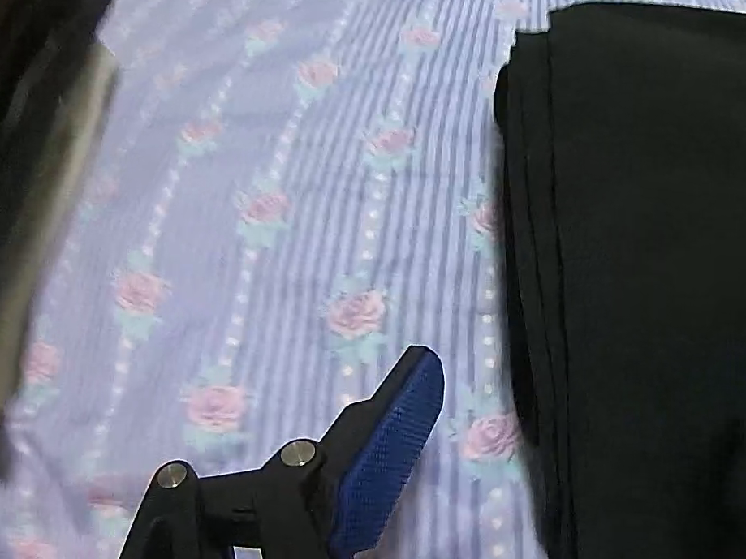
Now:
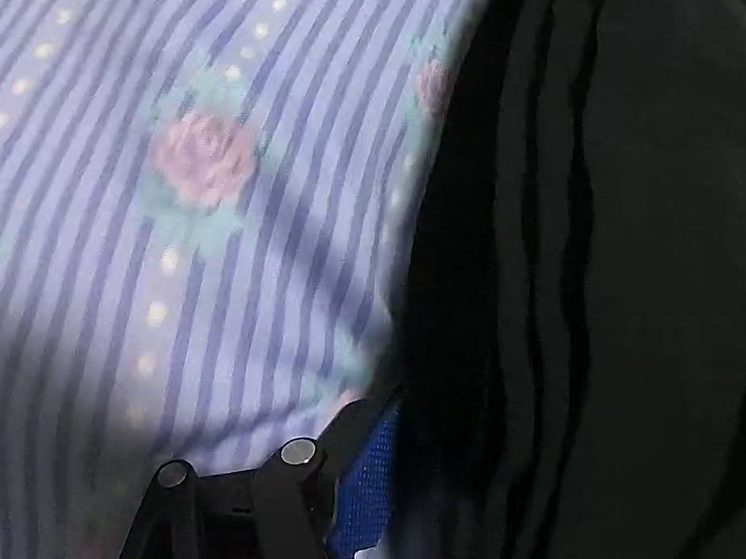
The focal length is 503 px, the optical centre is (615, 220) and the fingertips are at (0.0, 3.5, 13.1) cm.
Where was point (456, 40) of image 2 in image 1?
[493, 182]
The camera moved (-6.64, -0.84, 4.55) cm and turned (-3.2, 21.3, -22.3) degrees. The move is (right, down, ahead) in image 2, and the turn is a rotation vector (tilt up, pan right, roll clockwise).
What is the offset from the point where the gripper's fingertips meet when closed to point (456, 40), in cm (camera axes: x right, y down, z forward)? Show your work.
Match in image 1: (493, 182)
Lens distortion: significant, but it mostly cancels in the depth
With the camera's turn undone = (493, 182) rotated by (3.2, -21.3, 22.3) degrees = (303, 53)
Shift in x = 303 - 456 = -153 px
Pixels from centre = 303 - 615 = -312 px
Depth = (focal length * move right - pixels from centre * move ahead) / shift = (503 * (-6.64) - (-312) * 4.55) / (-153) = (-3339.92 - (-1419.6)) / (-153) = -1920.32 / (-153) = 12.6 cm
Right of the camera ≈ -4.3 cm
Down from the camera ≈ -4.8 cm
Offset = (right, down, depth) - fingertips = (-4.3, -4.8, 12.6) - (0.0, 3.5, 13.1) = (-4.3, -8.3, -0.5) cm
Between the fingers? no
